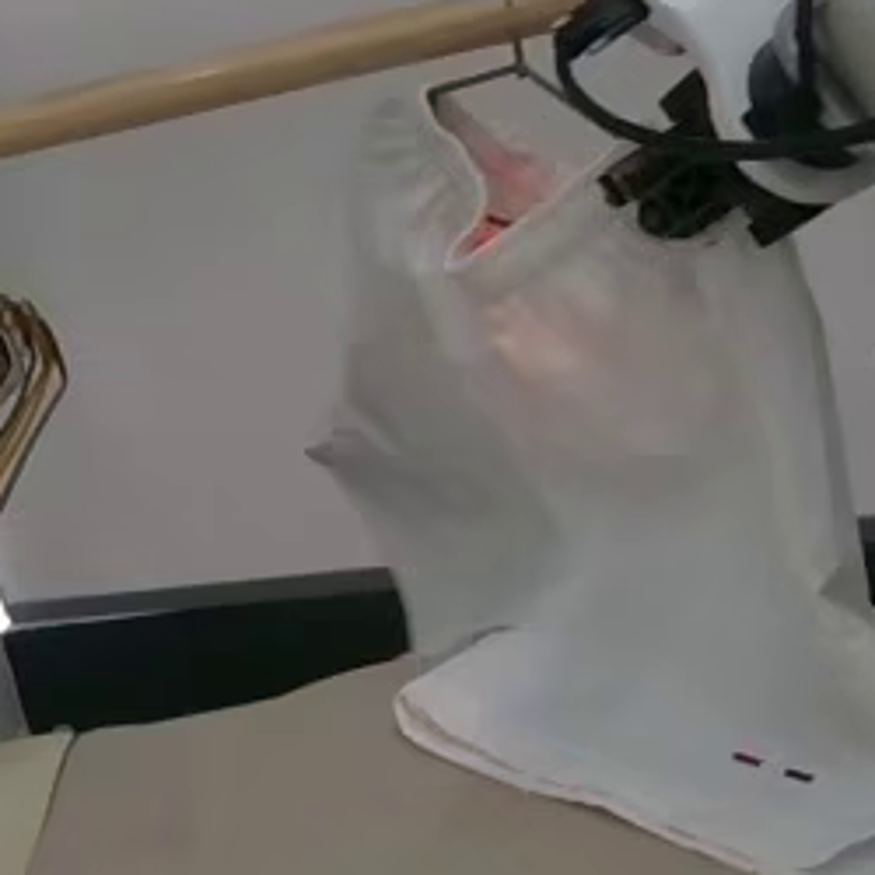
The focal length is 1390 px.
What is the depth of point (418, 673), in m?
0.675
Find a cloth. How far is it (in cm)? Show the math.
Pixel: (579, 446)
Opposite edges: (436, 107), (757, 871)
Size in the image = √((757 - 436)² + (871 - 107)²) = 829 px
True size ≈ 33.8 cm
Distance = focal length × true size / size in the image = 1390 × 33.8 / 829 = 56.7 cm
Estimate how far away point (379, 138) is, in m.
0.624
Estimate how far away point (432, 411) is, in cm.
62.4
